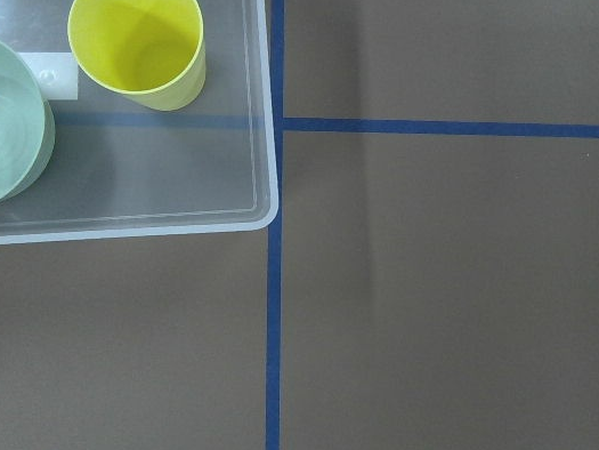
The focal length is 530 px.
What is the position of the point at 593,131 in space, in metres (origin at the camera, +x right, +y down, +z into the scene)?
(0.228, -0.072, 0.403)

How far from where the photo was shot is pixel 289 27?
1.301ft

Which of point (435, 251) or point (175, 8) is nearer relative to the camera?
point (175, 8)

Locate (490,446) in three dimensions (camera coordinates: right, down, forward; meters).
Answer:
(0.142, 0.165, 0.393)

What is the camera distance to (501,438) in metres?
0.394

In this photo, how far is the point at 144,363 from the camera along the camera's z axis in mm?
385

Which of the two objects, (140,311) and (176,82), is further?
(140,311)

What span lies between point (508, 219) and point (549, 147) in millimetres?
65

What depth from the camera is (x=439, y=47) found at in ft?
1.313

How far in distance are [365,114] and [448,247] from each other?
118 millimetres

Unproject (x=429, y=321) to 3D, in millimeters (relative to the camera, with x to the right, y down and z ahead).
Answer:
(97, 72, 394)

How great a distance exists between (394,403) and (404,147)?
19.0 cm

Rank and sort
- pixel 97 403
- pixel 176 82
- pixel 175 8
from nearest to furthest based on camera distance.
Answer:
pixel 176 82 < pixel 175 8 < pixel 97 403

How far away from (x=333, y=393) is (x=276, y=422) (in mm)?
46

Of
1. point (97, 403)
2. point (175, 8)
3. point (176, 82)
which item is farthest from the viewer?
point (97, 403)

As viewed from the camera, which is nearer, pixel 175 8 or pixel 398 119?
pixel 175 8

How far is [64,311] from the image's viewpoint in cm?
38.4

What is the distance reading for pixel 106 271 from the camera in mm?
386

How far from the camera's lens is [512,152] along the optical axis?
40.0 centimetres

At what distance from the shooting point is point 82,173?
1.272 ft

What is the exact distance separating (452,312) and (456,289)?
0.057ft

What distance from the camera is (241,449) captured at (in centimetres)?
38.6

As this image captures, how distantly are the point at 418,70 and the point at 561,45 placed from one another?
0.116 metres
